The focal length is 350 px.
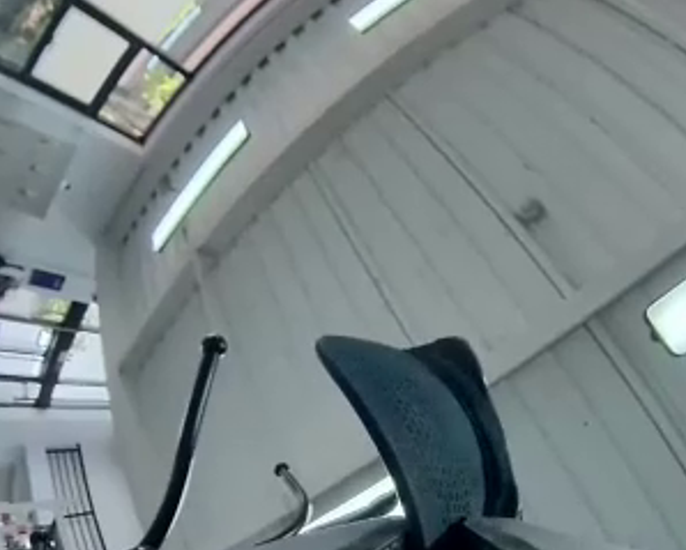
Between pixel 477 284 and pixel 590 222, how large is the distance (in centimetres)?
60.2

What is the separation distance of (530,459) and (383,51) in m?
2.825

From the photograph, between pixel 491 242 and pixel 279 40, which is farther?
pixel 279 40

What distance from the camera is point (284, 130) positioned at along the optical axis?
2.868 m

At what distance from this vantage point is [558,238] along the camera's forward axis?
4.585 feet

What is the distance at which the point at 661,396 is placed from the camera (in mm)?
947

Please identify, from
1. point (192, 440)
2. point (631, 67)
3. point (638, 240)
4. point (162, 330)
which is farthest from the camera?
point (162, 330)

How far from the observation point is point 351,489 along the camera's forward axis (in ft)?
4.660

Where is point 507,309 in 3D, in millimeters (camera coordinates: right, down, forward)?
(730, 139, 1441)

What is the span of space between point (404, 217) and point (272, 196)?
3.731 feet

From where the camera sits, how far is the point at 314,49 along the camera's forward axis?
10.025 feet

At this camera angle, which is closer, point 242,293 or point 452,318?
point 452,318

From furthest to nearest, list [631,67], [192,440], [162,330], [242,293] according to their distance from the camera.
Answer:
1. [162,330]
2. [242,293]
3. [631,67]
4. [192,440]

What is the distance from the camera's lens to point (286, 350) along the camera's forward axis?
216.1cm

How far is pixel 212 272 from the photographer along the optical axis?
2864mm

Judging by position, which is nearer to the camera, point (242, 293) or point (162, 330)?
point (242, 293)

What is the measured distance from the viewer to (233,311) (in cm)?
257.8

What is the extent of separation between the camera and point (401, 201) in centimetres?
196.2

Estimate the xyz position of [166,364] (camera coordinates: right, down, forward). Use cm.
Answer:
(-157.6, 72.8, 299.9)

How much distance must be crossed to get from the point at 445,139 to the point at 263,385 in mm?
1853

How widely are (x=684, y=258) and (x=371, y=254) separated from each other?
5.085ft

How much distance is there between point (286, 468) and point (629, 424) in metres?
1.361

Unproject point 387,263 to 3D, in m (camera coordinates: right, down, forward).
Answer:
(0.237, -0.065, 1.894)
